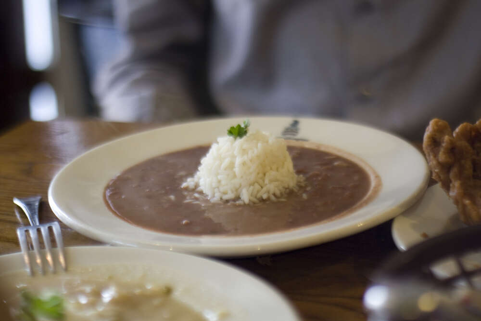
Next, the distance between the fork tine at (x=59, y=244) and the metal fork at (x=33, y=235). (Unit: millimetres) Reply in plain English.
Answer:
Estimated: 36 millimeters.
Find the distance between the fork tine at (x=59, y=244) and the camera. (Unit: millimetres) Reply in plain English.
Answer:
Roughly 458 millimeters from the viewpoint.
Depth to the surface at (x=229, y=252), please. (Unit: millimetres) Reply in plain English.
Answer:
It's roughly 469 millimeters from the lens.
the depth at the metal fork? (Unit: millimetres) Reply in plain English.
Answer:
I'd estimate 486 millimeters.
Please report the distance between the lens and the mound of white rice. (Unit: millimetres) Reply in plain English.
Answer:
Its depth is about 594 millimeters.
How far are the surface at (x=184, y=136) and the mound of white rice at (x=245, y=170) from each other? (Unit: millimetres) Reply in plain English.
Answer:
Somewhere around 140 millimeters.
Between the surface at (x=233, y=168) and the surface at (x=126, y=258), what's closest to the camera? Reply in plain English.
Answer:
I'd say the surface at (x=126, y=258).
